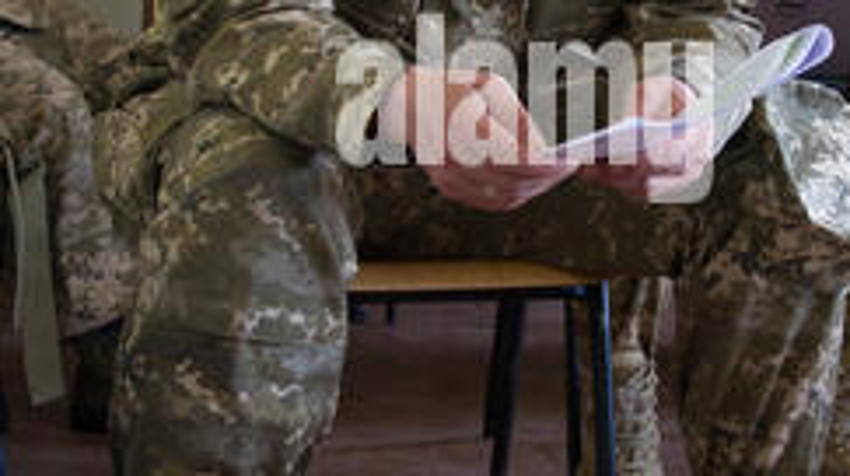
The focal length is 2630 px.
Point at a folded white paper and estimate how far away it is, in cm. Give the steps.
Position in the image: (711, 106)
Opposite edges: (561, 159), (834, 40)
Span in the image = √((834 − 561)² + (159 − 40)²) = 298 px
Physical span ≈ 24.4 cm
Distance from the camera = focal length × physical span / span in the image = 2630 × 24.4 / 298 = 215.3 cm
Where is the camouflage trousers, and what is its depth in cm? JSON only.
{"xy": [323, 218], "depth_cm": 210.4}
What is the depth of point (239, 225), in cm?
206.4
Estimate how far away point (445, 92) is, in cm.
203.4
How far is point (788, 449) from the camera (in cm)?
231.3
